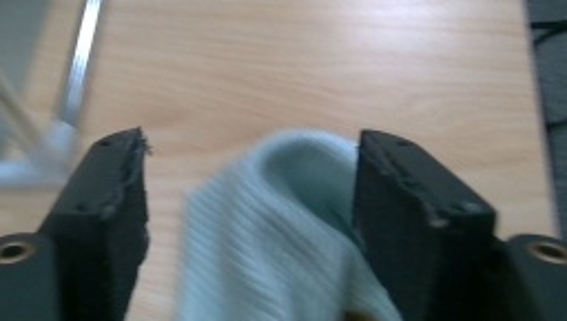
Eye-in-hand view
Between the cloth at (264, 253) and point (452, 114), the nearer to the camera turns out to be the cloth at (264, 253).
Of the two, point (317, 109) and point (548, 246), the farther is point (317, 109).
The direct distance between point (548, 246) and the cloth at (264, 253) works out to 8.1 cm.
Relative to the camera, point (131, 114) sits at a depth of 21.7 cm.
